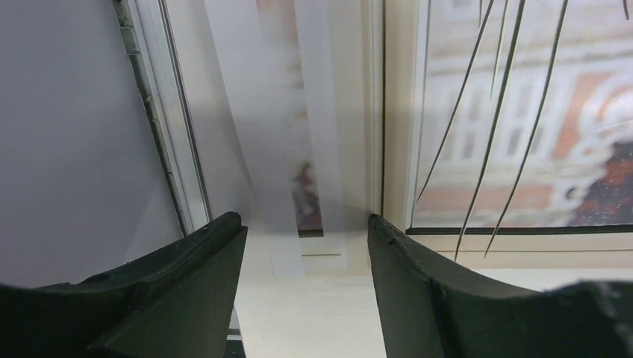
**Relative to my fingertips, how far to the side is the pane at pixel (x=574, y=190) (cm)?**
11.1 centimeters to the right

